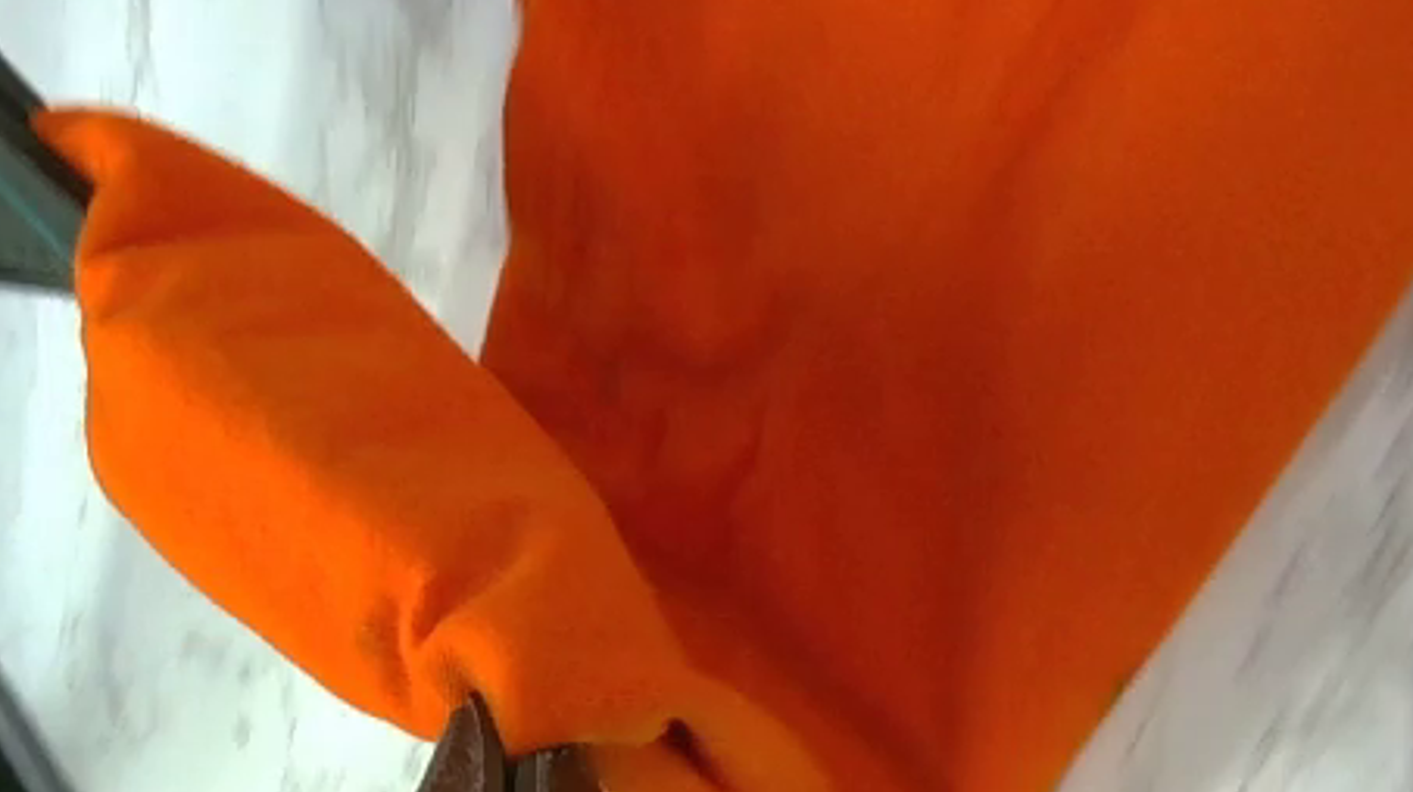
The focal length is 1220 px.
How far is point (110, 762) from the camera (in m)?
0.55
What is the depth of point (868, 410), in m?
0.23
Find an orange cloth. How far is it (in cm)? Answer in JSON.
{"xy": [984, 176], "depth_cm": 21.4}
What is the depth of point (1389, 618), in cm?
18.6
